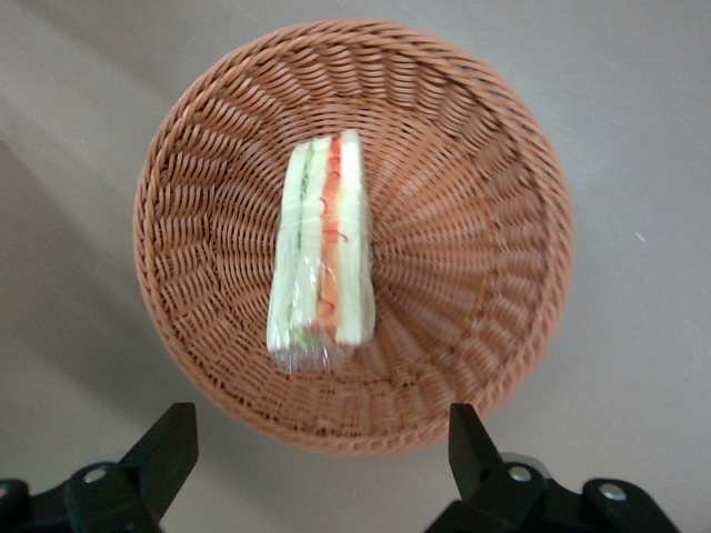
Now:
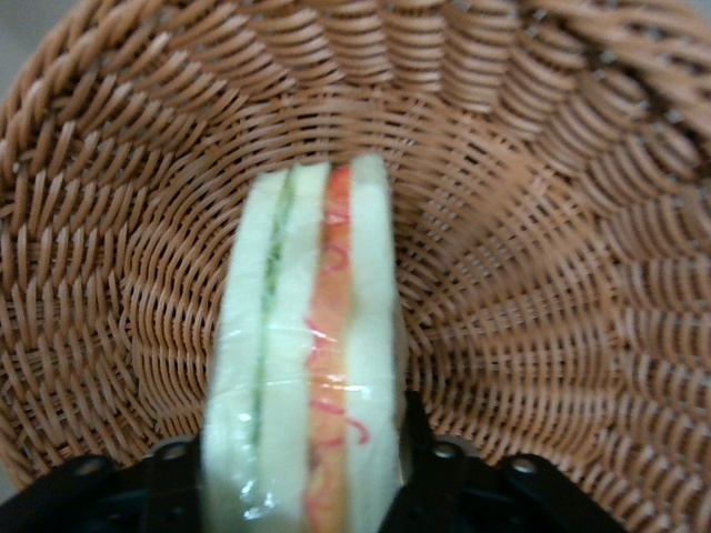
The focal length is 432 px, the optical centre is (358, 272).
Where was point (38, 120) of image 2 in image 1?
[186, 125]
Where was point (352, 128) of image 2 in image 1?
[342, 119]
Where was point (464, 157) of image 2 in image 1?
[401, 130]
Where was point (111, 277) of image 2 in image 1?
[205, 216]
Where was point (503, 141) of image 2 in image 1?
[420, 120]
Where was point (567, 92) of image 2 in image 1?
[442, 95]
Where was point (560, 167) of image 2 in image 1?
[450, 131]
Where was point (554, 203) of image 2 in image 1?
[449, 151]
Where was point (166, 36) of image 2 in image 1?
[250, 79]
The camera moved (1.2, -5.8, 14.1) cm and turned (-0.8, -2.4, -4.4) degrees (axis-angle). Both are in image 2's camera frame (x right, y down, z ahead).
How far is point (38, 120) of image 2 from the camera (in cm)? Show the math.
Match in image 1: (186, 125)
Lens distortion: small
Corrected for the turn = (186, 125) rotated by (0.8, 2.4, 4.4) degrees = (218, 109)
Disparity in x = 218 - 38 = 180 px
Pixels from centre = 218 - 358 = -140 px
Depth = (focal length * move right - pixels from centre * move ahead) / disparity = (432 * 1.2 - (-140) * 14.1) / 180 = (518.4 - (-1974)) / 180 = 2492.4 / 180 = 13.8 cm
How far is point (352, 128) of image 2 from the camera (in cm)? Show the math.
Match in image 1: (342, 119)
Lens distortion: small
Corrected for the turn = (342, 119) rotated by (0.8, 2.4, 4.4) degrees = (372, 112)
Disparity in x = 372 - 352 = 20 px
Pixels from centre = 372 - 358 = 14 px
Depth = (focal length * move right - pixels from centre * move ahead) / disparity = (432 * 1.2 - 14 * 14.1) / 20 = (518.4 - 197.4) / 20 = 321 / 20 = 16.1 cm
